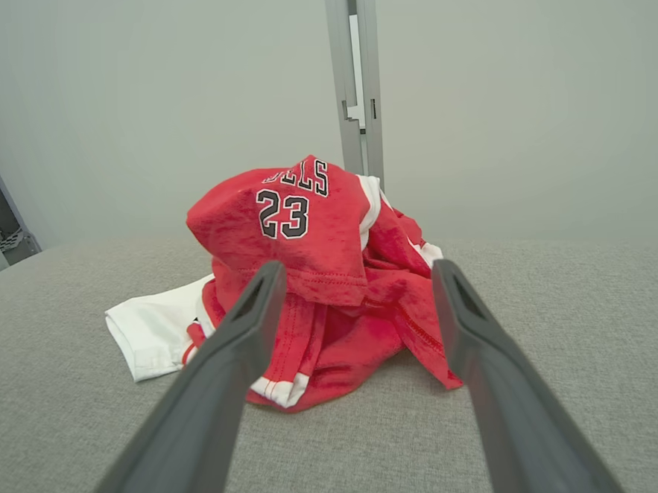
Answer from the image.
Input: Where along the depth axis is pixel <102, 18>, counting from the camera in inches? Number only.
Output: 28.3
Input: Pixel <586, 289> closer than pixel <289, 410>?
Output: No.
Input: How far away from the viewer does pixel <252, 47> sit in inches? Number only.
Output: 26.3
Input: Camera distance of pixel <258, 1> in inches? Number only.
Output: 24.8
